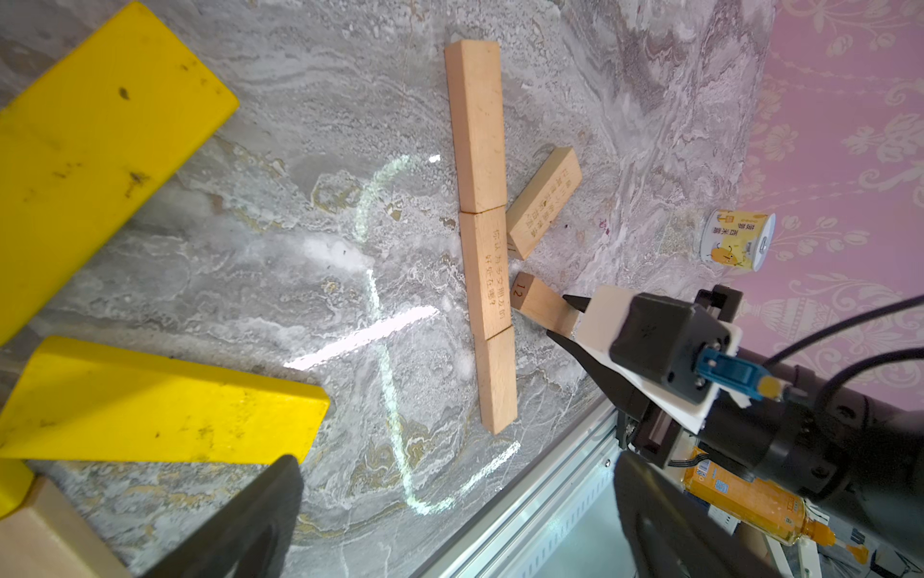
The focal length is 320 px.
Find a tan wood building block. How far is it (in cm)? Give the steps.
Pixel: (546, 193)
Edges: (507, 248), (574, 152)
Apparent span = √((574 − 507)² + (248 − 152)²) = 117 px
True span ≈ 7.8 cm
Depth = focal length × true span / apparent span = 320 × 7.8 / 117 = 21.3 cm
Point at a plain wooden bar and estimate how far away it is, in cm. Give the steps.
Pixel: (537, 302)
Edges: (534, 321), (552, 291)
Apparent span = √((552 − 534)² + (321 − 291)²) = 35 px
True span ≈ 2.5 cm
Depth = focal length × true span / apparent span = 320 × 2.5 / 35 = 22.9 cm
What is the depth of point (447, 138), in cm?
17.0
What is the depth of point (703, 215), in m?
0.45
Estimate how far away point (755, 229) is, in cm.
42.2
